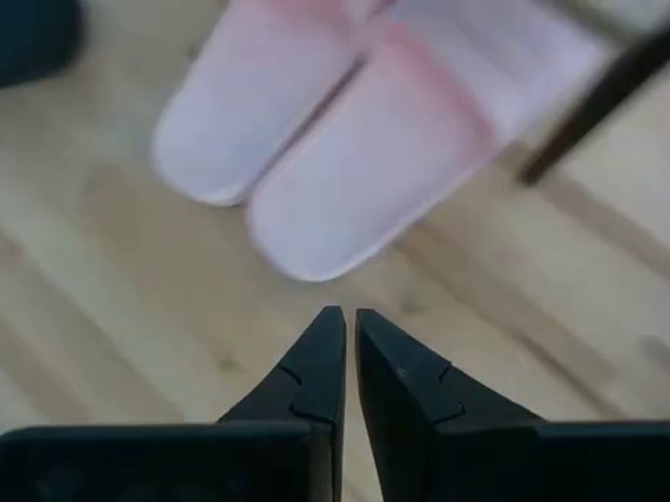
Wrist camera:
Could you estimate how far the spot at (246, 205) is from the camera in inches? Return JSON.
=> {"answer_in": 11.6}
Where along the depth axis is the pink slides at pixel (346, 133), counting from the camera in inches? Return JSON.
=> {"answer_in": 10.3}
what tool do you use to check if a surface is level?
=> a spirit level
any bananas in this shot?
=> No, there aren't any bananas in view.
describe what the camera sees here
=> A blurry wrist-camera view of a pair of pale pink slippers on a light wood-look floor, with dark gripper fingers at the bottom and a thin dark leg-like object at the right.
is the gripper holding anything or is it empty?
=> It's empty, with nothing between the fingers.
